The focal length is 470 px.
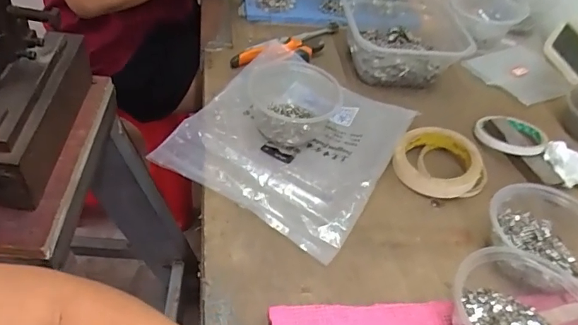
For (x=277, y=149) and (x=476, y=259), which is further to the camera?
(x=277, y=149)

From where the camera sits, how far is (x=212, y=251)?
1.496 ft

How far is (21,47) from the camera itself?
48.3 cm

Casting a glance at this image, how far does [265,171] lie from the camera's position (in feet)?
1.75

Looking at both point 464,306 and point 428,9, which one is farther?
point 428,9

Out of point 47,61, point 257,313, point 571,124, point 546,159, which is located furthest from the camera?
point 571,124

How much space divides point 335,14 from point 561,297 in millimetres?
534

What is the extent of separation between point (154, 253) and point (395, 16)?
0.71 m

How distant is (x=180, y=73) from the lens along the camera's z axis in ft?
3.31

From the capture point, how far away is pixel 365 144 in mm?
581

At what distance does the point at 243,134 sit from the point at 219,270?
0.19 meters

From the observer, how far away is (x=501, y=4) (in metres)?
0.80

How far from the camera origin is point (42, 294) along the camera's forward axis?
0.31 meters

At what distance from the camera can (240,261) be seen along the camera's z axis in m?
0.46

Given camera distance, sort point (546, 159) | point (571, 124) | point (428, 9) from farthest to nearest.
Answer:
point (428, 9)
point (571, 124)
point (546, 159)

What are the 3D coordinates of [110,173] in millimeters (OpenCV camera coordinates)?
(-299, 19, 763)

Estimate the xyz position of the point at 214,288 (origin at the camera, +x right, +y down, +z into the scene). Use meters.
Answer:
(-0.070, 0.117, 0.432)

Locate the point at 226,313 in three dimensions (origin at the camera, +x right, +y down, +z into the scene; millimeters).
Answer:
(-57, 135, 417)

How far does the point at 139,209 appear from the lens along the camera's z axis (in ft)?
2.75

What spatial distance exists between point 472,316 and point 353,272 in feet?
0.36

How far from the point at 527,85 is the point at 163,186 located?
817mm

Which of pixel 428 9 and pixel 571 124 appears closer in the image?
pixel 571 124

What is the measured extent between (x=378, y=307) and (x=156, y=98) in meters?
0.76
